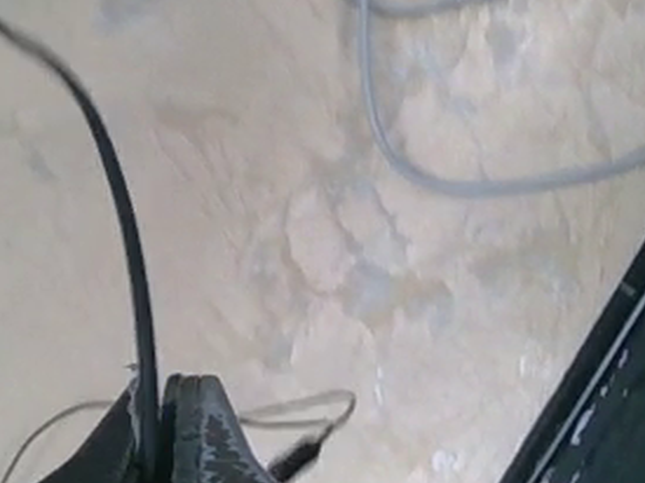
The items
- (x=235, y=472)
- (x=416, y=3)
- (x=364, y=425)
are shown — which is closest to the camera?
(x=235, y=472)

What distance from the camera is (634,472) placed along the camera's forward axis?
1.365ft

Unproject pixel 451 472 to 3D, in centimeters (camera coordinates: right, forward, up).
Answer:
(5.1, 41.7, -9.4)

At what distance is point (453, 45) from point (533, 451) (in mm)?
177

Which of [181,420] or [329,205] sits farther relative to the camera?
[329,205]

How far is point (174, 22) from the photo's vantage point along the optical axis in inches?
17.56

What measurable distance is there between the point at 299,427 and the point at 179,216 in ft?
0.34

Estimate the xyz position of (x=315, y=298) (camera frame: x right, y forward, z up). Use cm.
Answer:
(-0.4, 42.7, -2.4)

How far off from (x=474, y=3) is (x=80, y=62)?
0.582 feet

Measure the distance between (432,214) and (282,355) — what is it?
0.09m

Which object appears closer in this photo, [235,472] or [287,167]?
[235,472]

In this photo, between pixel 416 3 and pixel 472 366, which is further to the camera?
pixel 416 3

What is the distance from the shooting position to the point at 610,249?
0.44m

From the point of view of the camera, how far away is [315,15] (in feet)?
1.48

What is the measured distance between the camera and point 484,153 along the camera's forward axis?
17.43 inches

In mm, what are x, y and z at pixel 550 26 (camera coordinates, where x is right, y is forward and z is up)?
(100, 455, 95)

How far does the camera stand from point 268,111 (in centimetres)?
44.1

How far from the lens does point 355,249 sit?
43.2 cm

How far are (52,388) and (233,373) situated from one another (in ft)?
0.25

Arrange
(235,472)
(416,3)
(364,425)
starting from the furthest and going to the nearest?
1. (416,3)
2. (364,425)
3. (235,472)

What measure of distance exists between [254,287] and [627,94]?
183 mm

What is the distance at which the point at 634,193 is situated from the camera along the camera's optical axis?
443 mm

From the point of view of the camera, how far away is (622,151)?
447mm
